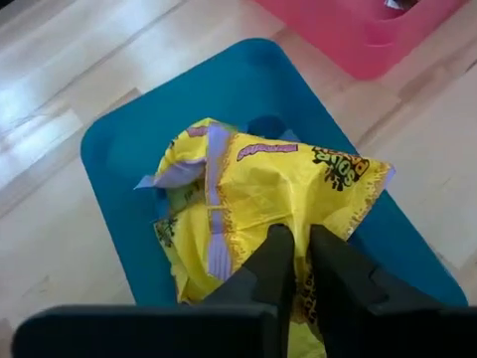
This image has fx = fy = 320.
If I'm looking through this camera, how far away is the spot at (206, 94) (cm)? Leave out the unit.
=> 20.3
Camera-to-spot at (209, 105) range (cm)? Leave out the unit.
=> 21.1
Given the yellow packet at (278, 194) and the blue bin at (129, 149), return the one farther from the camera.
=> blue bin
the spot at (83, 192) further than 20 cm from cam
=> Yes.
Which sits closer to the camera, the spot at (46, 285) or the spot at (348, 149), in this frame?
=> spot at (348, 149)
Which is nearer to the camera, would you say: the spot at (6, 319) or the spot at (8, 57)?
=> spot at (6, 319)
